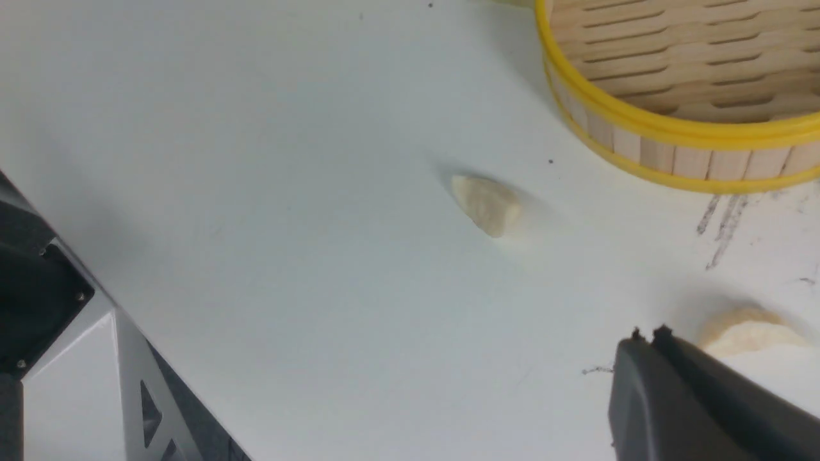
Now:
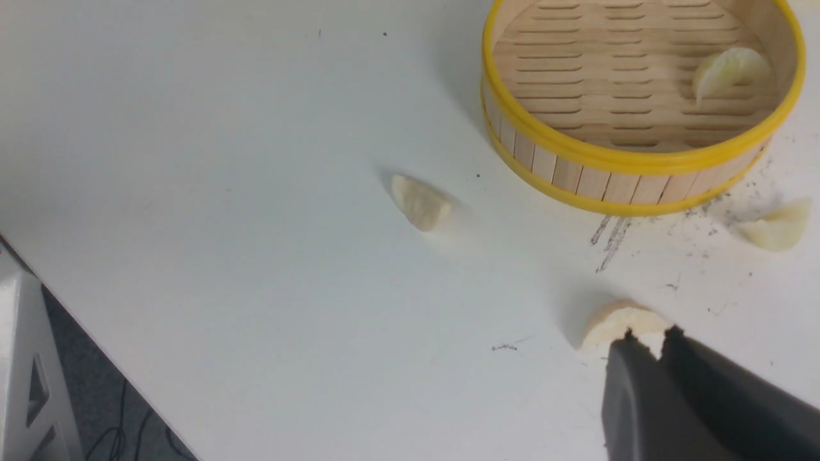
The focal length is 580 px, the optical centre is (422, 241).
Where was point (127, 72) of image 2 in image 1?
[182, 93]
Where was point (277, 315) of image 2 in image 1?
[348, 345]
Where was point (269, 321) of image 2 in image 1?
[340, 351]
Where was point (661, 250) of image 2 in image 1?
[789, 232]
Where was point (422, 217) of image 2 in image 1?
[488, 222]
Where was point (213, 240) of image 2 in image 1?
[278, 267]
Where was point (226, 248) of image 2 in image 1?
[291, 275]
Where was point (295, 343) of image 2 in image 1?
[367, 375]
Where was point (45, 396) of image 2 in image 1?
[159, 415]
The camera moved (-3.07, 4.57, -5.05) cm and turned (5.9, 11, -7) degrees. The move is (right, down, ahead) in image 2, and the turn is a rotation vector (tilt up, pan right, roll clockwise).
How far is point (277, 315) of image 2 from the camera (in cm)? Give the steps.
Match in image 1: (348, 345)
Lens distortion: small
Without the rotation = (348, 345) rotated by (-5.9, -11, 7) degrees = (210, 397)
Disparity in y = 397 − 315 = 82 px
Pixels from centre = 397 − 241 = 156 px
Depth = (focal length × move down − pixels from centre × move ahead) ÷ disparity = (580 × 4.57 − 156 × (-5.05)) ÷ 82 = (2650.6 − (-787.8)) ÷ 82 = 3438.4 ÷ 82 = 41.9 cm
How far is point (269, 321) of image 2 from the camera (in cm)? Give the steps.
Match in image 1: (340, 351)
Lens distortion: small
Without the rotation = (340, 351) rotated by (-5.9, -11, 7) degrees = (200, 403)
Disparity in y = 403 − 321 = 82 px
Pixels from centre = 403 − 241 = 162 px
Depth = (focal length × move down − pixels from centre × move ahead) ÷ disparity = (580 × 4.57 − 162 × (-5.05)) ÷ 82 = (2650.6 − (-818.1)) ÷ 82 = 3468.7 ÷ 82 = 42.3 cm
